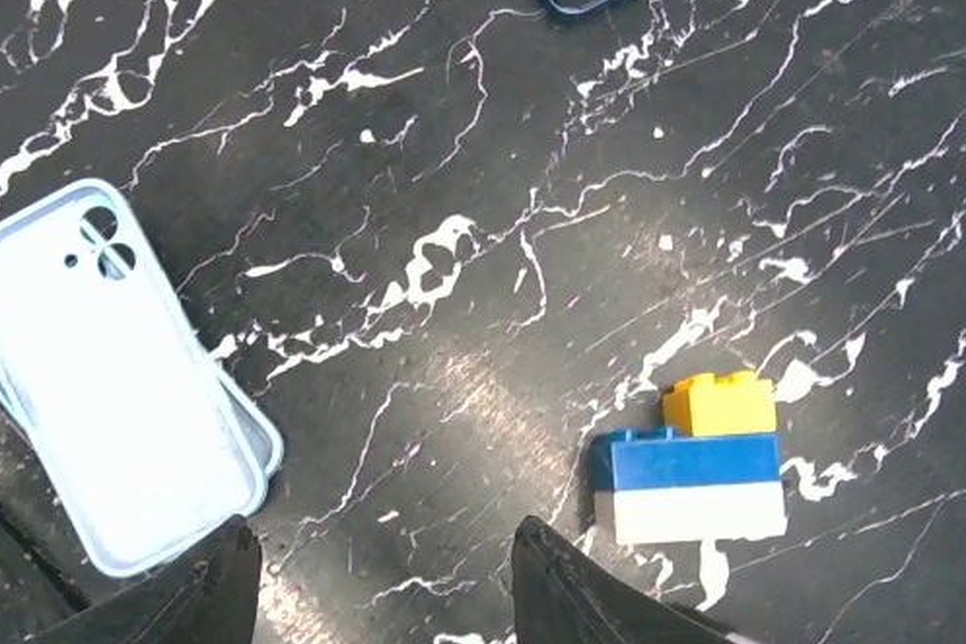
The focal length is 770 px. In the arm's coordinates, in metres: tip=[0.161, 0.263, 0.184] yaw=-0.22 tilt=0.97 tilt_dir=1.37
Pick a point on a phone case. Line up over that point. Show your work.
Phone case: pixel (103, 372)
Going straight down, the gripper lands at: (397, 522)
Gap right in the image: about -0.124 m
Gap up in the image: about 0.063 m
Image right, in the arm's axes = (cos(yaw), sin(yaw)) = (cos(-0.22), sin(-0.22)) = (0.976, -0.218)
Image up, in the arm's axes = (-sin(yaw), cos(yaw)) = (0.218, 0.976)
Move = gap right * image right + gap up * image up = -0.124 * (0.976, -0.218) + 0.063 * (0.218, 0.976) = (-0.107, 0.089) m
Goal = tip + move = (0.161, 0.263) + (-0.107, 0.089) = (0.054, 0.352) m
Length of the move = sqrt((-0.107)^2 + 0.089^2) = 0.139 m
Lined up already (within 0.02 m)? 0.139 >= 0.02, so no
